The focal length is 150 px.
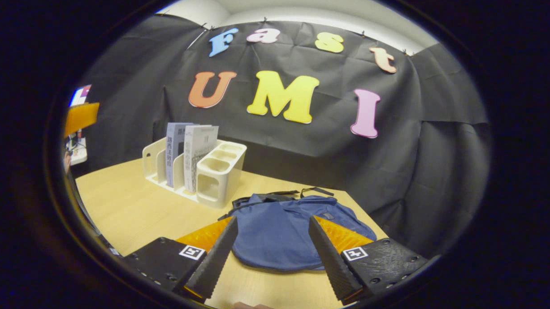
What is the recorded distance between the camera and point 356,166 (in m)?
0.720

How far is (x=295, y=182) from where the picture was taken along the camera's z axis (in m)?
0.795

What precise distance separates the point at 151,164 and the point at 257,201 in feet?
1.489

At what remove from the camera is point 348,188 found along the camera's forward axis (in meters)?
0.762

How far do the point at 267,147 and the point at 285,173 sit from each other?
185mm

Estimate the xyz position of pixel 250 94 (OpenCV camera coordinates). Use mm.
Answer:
(-135, -390, 764)

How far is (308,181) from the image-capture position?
2.576 feet

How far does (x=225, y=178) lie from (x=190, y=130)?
196 mm

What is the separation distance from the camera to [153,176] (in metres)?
0.430

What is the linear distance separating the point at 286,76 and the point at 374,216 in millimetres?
1087

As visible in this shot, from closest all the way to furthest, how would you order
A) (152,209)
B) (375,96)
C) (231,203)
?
(152,209) < (231,203) < (375,96)

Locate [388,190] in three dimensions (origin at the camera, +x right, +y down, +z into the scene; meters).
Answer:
(0.686, 0.225, 0.662)

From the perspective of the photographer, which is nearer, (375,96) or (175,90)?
(375,96)

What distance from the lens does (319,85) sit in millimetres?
701

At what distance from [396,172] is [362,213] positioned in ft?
1.292

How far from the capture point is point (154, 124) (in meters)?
0.849

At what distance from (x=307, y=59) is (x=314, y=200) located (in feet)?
2.824

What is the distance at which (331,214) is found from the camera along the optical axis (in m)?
0.406

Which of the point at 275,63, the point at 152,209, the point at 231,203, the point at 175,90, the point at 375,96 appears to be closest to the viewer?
the point at 152,209

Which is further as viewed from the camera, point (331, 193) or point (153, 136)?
point (153, 136)

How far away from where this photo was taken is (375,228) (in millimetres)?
397

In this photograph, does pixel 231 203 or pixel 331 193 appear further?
pixel 331 193

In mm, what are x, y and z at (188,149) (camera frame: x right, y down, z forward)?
(-268, -22, 399)
